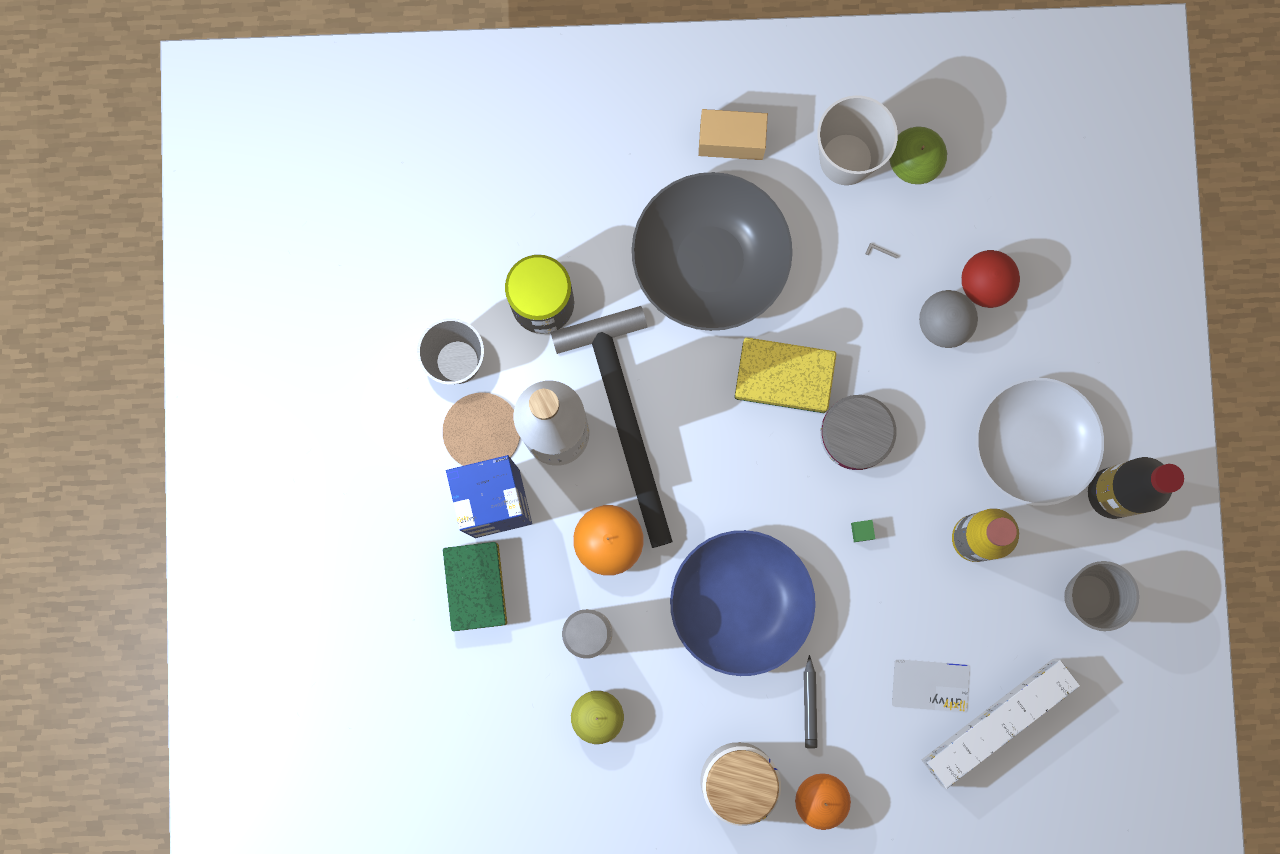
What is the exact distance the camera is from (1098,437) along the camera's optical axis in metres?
2.152

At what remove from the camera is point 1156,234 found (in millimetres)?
2201

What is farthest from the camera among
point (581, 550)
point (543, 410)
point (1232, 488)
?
point (1232, 488)

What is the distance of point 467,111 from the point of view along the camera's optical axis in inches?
87.23

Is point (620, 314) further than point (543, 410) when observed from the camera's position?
Yes

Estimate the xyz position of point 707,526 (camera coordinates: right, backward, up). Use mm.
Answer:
(78, -2166, -115)

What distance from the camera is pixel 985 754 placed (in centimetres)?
209.7

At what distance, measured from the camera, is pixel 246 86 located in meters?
2.219

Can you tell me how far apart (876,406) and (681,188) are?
1.106ft

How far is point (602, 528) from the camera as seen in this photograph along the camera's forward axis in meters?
2.093

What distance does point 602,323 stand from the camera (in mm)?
2164

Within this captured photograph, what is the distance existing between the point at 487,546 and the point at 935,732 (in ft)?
1.819

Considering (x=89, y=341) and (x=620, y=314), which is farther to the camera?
(x=89, y=341)

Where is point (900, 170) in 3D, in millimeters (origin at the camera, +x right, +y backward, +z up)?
(301, -2164, 296)

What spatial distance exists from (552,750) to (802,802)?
29.0 cm

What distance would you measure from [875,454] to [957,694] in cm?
29.1

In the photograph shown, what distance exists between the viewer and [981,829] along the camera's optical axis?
2.131 m

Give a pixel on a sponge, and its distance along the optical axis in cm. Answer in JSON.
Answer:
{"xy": [785, 375], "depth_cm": 215.4}
